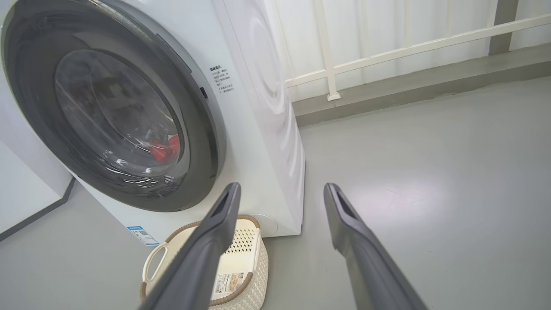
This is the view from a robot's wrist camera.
Of the pair the white railing at column 388, row 56 and the surface at column 52, row 129, the one farther out is the white railing at column 388, row 56.
Comparing how far the white washing machine at column 258, row 107 and the surface at column 331, row 146 are from the camera, the nearer is the white washing machine at column 258, row 107.
In camera coordinates, the surface at column 36, row 184 has a depth of 1288 millimetres.
A string stretched from the white railing at column 388, row 56 to the white washing machine at column 258, row 107 would measure 932 millimetres.
The z-distance from the camera to the cream basket at column 254, row 262 is 422 millimetres.
